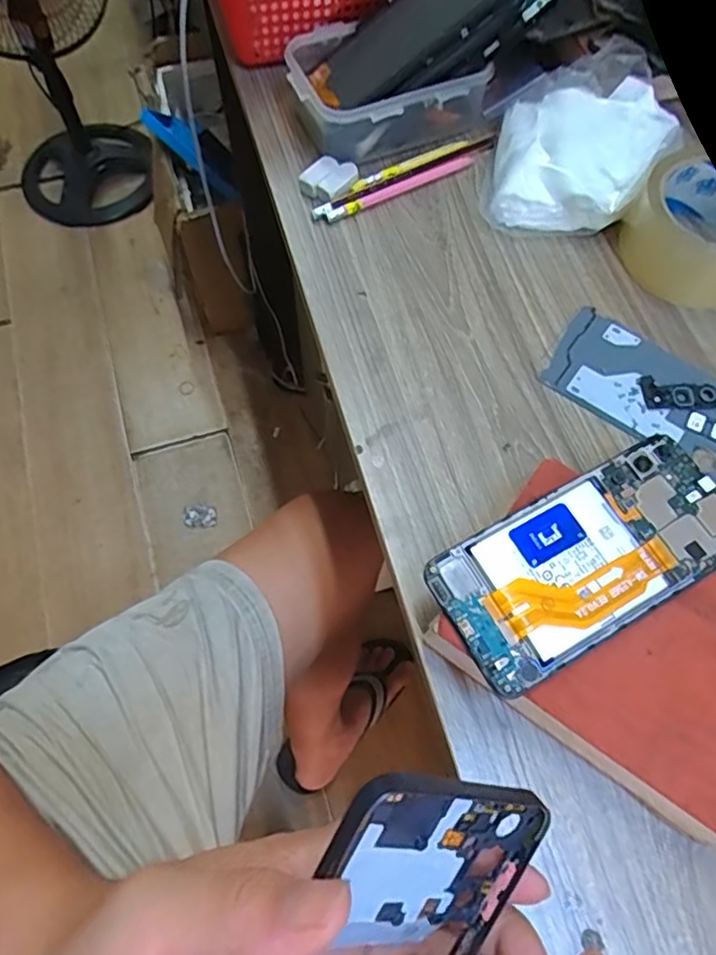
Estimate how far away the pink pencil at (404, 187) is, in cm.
46.2
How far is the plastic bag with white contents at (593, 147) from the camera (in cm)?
45.3
